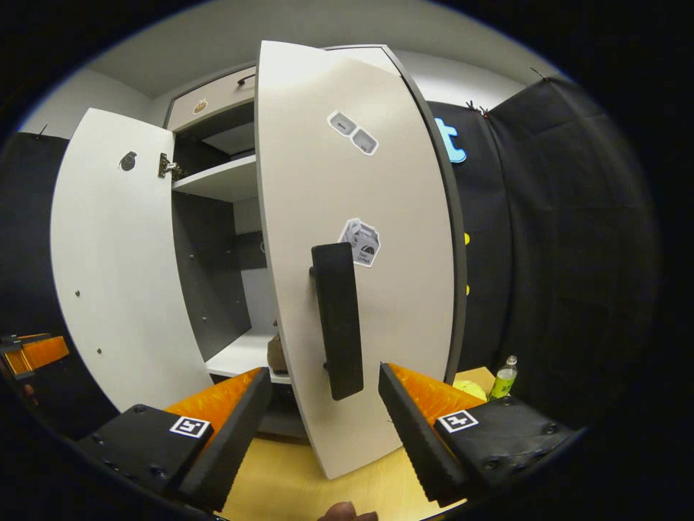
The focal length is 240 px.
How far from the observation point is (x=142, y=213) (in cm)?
26.5

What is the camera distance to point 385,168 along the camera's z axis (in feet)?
0.851

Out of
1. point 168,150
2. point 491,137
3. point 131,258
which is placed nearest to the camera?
point 131,258

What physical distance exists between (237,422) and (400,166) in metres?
0.319

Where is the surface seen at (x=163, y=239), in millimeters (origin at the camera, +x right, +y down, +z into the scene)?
(-327, -45, 318)

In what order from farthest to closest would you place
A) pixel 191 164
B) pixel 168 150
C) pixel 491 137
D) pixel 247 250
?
pixel 491 137 → pixel 247 250 → pixel 191 164 → pixel 168 150

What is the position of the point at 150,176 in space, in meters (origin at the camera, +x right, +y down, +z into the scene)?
(-0.341, -0.177, 0.274)

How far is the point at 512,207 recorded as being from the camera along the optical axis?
0.888 metres

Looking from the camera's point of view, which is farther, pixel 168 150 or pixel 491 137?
pixel 491 137

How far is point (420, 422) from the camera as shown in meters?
0.071

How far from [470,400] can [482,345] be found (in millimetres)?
1167

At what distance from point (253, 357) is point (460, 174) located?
1.109 m

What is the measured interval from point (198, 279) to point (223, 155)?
0.413 m

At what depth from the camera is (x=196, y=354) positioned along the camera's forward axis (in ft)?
1.179

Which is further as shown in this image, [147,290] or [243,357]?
[243,357]

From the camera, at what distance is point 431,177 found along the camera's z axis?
0.292 metres

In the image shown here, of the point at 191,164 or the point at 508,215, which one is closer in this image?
the point at 191,164

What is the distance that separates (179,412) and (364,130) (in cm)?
33.6

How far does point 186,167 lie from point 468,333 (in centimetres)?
127.2

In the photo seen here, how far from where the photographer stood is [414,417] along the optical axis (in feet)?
0.251

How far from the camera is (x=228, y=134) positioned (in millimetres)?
437

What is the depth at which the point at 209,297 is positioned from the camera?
18.34 inches

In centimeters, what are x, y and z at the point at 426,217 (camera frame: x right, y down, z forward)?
(10.6, -6.4, 28.9)
